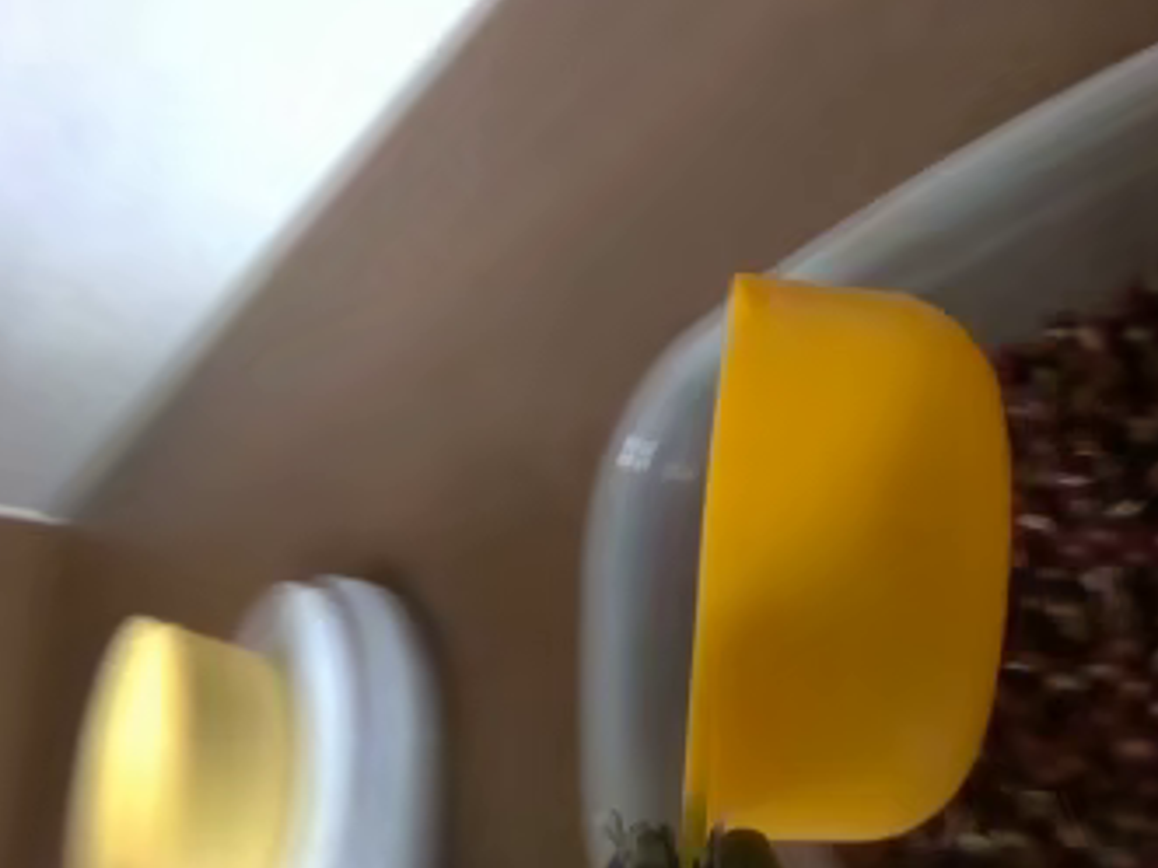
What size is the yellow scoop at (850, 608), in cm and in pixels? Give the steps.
Actual size ≈ 5.5 cm
Edge pixels: (833, 838), (874, 293)
Apparent size = √((874 − 833)² + (838 − 293)²) = 547 px
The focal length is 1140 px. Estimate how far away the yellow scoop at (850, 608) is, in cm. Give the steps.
Distance from the camera = focal length × actual size / apparent size = 1140 × 5.5 / 547 = 11.5 cm
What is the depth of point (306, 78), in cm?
56.6
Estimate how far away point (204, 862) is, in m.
0.37
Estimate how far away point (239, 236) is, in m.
0.69
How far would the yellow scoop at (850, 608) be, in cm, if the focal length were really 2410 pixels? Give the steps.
Distance from the camera = focal length × actual size / apparent size = 2410 × 5.5 / 547 = 24.2 cm
